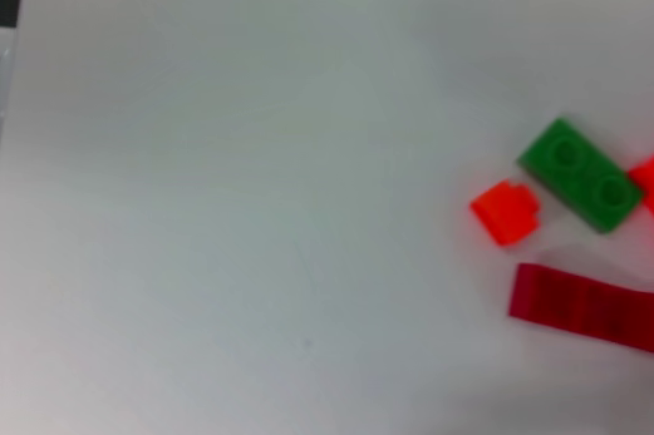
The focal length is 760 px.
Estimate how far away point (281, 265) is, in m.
0.223
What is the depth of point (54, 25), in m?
0.237
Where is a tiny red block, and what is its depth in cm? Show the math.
Pixel: (506, 208)
Opposite edges: (485, 228), (533, 193)
Size in the image = √((533 - 485)² + (228 - 193)²) = 59 px
Real size ≈ 1.6 cm
Depth = focal length × real size / size in the image = 760 × 1.6 / 59 = 20.6 cm
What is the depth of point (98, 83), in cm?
23.3
